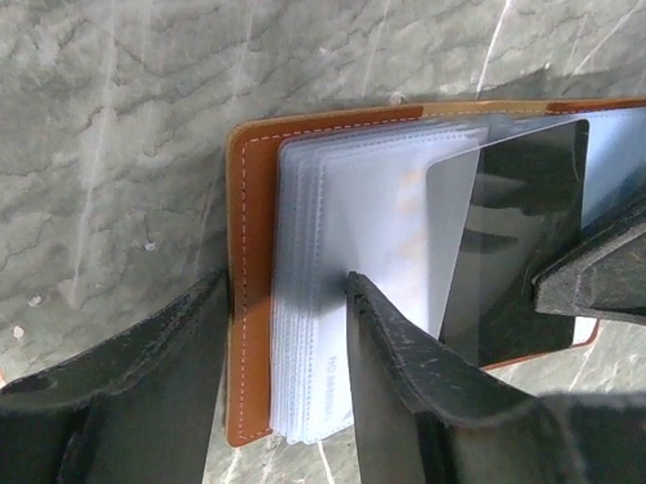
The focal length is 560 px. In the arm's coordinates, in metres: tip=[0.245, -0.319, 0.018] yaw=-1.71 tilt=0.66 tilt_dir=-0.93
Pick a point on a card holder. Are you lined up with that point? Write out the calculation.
Card holder: at (257, 138)
Going straight down, the gripper lands at: (284, 281)
Offset right in the picture: about -0.004 m
Offset up in the picture: about 0.039 m
Picture right, in the arm's axes = (cos(yaw), sin(yaw)) = (cos(-1.71), sin(-1.71)) = (-0.139, -0.990)
Picture up, in the arm's axes = (-sin(yaw), cos(yaw)) = (0.990, -0.139)
Move = offset right * picture right + offset up * picture up = -0.004 * (-0.139, -0.990) + 0.039 * (0.990, -0.139) = (0.039, -0.001) m
New position = tip + move = (0.245, -0.319) + (0.039, -0.001) = (0.284, -0.320) m
Distance to move = sqrt(0.039^2 + (-0.001)^2) = 0.039 m
Lined up (within 0.02 m)? 0.039 >= 0.02, so no
